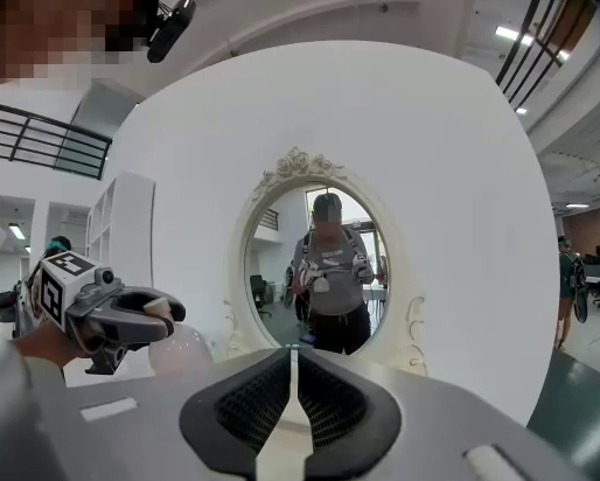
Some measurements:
- distance from camera to the point at (397, 214) (millimetres): 441
- closer: the point at (332, 157) or the point at (237, 228): point at (332, 157)
- viewer distance to the point at (150, 147) (millimetres): 1084
- nearer the camera, the point at (301, 192) or the point at (196, 105): point at (301, 192)
